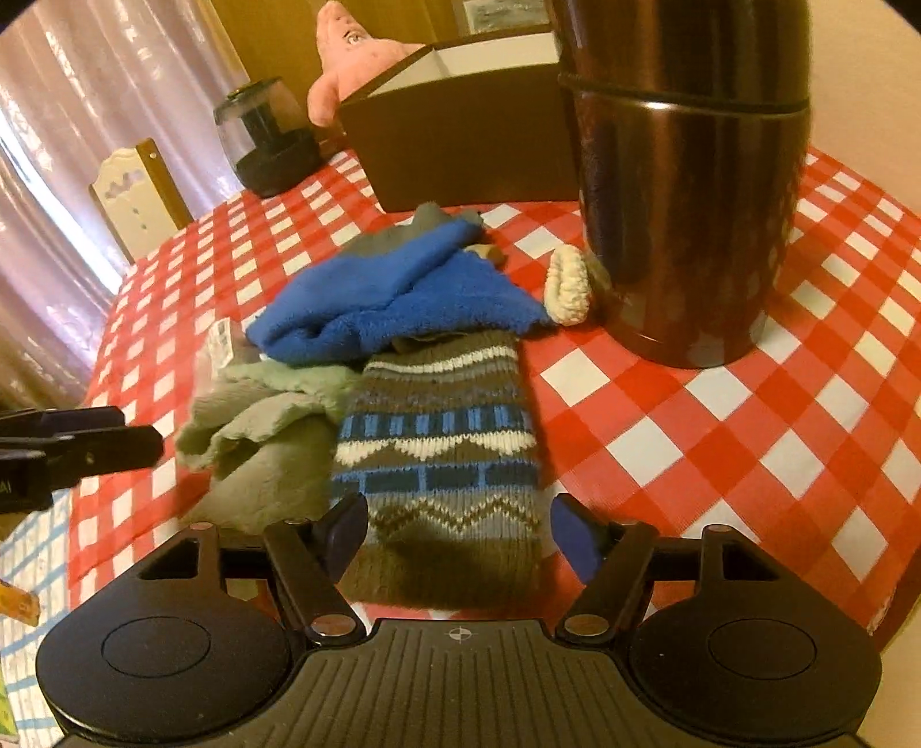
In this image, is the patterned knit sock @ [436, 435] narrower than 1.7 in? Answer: No
